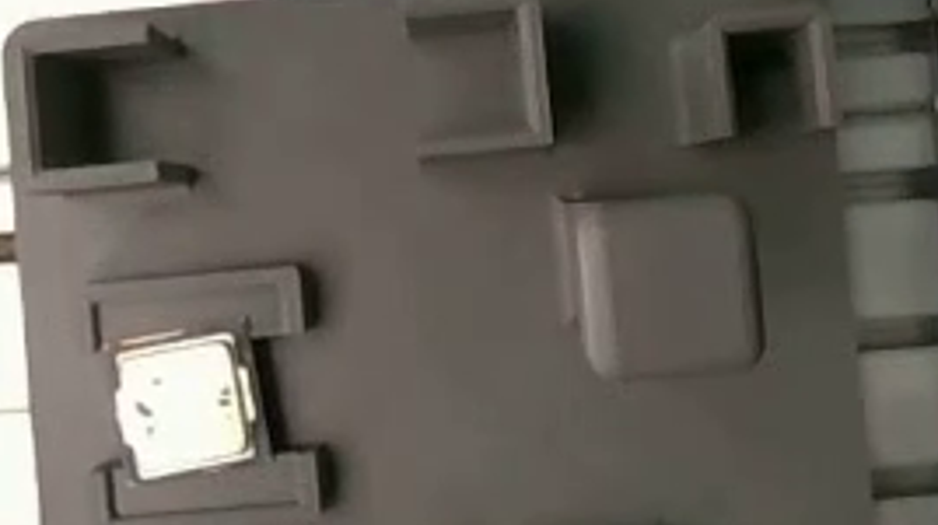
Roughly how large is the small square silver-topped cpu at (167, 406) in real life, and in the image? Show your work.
Real span ≈ 3.4 cm
Edges: (116, 411), (252, 399)
Span in pixels = sqrt((252 - 116)^2 + (411 - 399)^2) = 137 px
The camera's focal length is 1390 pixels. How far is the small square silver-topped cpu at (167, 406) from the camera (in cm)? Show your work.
Depth = focal length * real span / span in pixels = 1390 * 3.4 / 137 = 34.5 cm
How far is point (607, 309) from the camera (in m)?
0.225
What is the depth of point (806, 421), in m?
0.363
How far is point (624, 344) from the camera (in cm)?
22.5
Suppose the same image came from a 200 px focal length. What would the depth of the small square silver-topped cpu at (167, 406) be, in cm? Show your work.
Depth = focal length * real span / span in pixels = 200 * 3.4 / 137 = 5.0 cm
